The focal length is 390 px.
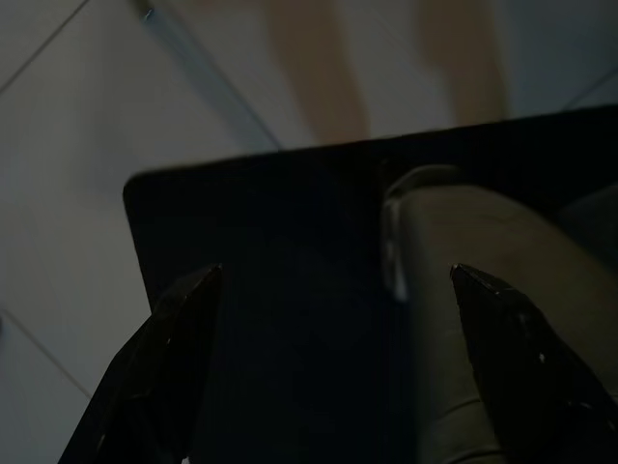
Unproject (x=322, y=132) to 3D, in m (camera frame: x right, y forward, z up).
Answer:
(0.016, 0.584, 0.152)

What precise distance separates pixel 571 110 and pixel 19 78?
0.815 meters

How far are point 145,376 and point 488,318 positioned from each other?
74 millimetres

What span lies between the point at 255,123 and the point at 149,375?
54.4cm

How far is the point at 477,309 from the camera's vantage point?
0.096 m

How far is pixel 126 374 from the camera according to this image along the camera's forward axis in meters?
0.070

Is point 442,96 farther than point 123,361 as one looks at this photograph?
Yes

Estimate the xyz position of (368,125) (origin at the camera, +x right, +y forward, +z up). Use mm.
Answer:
(85, 579, 163)

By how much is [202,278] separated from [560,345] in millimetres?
77

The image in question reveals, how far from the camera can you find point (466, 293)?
0.336 ft

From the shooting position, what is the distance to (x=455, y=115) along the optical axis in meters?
0.579

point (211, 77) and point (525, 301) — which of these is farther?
point (211, 77)

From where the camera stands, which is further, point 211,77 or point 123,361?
point 211,77

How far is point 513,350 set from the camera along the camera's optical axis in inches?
3.14

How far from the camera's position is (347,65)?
55.6cm

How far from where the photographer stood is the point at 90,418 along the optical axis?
0.064 meters

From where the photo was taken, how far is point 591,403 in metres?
0.064

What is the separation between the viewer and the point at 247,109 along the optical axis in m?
0.572

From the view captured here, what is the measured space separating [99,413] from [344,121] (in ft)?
1.832

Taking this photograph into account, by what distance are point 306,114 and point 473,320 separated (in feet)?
1.706

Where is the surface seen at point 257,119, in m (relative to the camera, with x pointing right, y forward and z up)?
(-0.080, 0.576, 0.171)
